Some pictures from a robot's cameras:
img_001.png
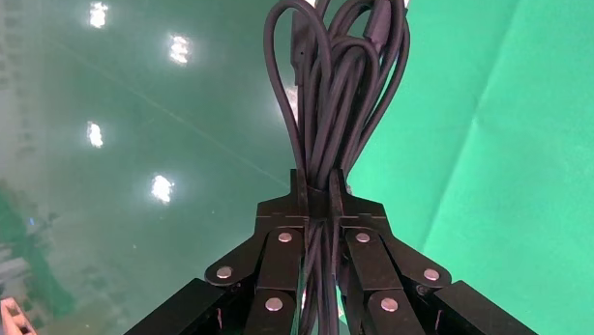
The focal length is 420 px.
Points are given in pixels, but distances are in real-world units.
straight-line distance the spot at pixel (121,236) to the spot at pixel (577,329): 0.756 m
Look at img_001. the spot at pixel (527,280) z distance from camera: 0.372 m
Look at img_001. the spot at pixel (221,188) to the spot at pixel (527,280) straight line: 0.398 m
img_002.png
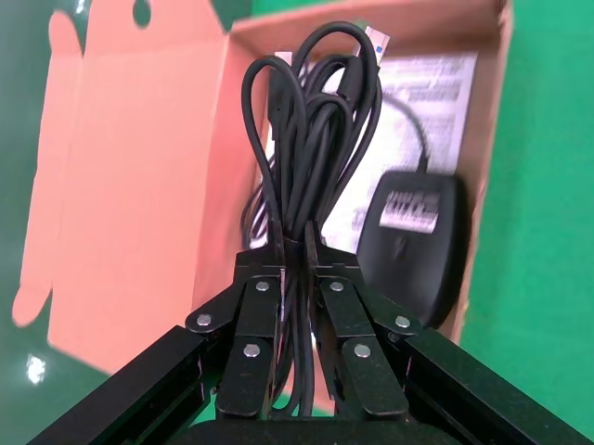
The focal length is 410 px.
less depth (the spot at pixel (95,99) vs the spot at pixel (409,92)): the spot at pixel (409,92)
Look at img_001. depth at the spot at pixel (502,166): 0.365 m
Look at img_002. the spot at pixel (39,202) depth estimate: 0.404 m
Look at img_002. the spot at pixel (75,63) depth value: 0.380 m
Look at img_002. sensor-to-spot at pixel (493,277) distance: 0.228 m
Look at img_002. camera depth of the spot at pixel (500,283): 0.227 m
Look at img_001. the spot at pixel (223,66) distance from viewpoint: 0.546 m
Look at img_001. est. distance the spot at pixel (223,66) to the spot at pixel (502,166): 0.353 m
